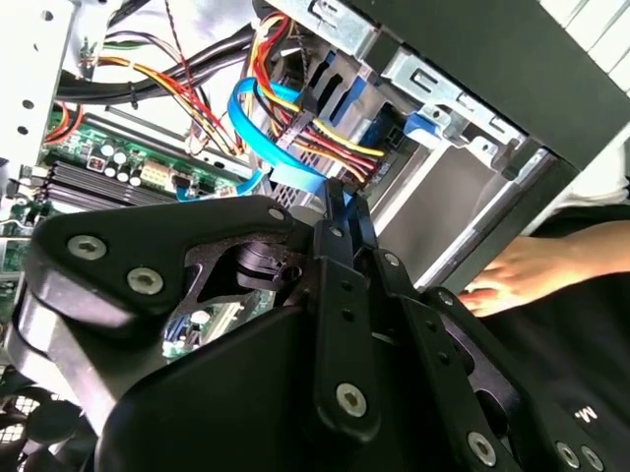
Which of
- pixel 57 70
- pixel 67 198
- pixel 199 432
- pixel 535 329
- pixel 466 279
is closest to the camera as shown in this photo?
pixel 199 432

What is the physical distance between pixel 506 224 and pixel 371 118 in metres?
0.093

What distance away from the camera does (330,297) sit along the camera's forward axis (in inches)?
3.39

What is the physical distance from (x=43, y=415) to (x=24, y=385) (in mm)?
36

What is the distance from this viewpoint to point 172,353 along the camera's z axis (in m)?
0.442

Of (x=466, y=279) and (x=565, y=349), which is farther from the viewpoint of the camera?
(x=565, y=349)

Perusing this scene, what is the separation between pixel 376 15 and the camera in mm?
128

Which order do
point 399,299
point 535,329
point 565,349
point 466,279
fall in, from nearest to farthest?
point 399,299
point 466,279
point 565,349
point 535,329

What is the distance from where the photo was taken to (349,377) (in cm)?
6.9

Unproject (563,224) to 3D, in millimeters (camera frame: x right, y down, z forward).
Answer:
(489, -19, 755)

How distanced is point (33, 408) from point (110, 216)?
1.131ft

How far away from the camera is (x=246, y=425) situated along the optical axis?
60mm

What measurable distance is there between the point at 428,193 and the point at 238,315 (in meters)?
0.250

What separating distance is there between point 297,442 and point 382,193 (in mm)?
155

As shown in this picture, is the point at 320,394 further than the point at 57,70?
No

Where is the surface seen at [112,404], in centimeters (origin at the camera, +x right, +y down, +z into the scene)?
(-3.2, 2.7, 6.2)

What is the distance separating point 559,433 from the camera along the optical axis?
0.084 metres

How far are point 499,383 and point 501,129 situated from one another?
120 millimetres

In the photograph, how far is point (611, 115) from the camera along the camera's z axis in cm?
17.7

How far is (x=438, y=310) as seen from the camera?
117 millimetres

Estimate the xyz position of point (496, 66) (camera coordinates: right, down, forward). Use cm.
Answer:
(7.1, -6.5, 14.9)

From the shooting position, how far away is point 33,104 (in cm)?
13.0
